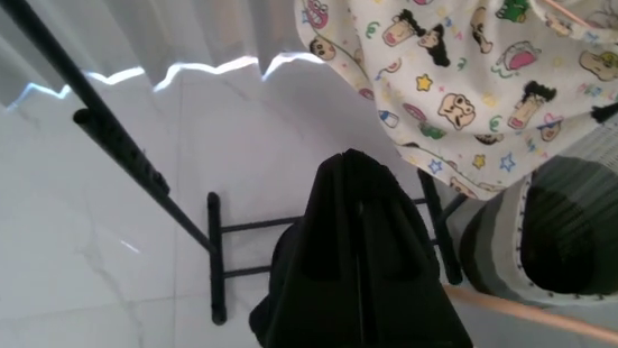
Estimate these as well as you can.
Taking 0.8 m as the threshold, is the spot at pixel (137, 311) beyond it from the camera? yes
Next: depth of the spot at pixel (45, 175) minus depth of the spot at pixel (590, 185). ~0.185 m
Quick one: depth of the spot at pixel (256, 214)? ~1.161 m
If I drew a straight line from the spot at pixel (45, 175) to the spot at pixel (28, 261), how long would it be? ~0.273 m
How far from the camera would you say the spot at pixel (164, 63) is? ~1.279 m
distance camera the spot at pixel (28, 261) ~1.073 m
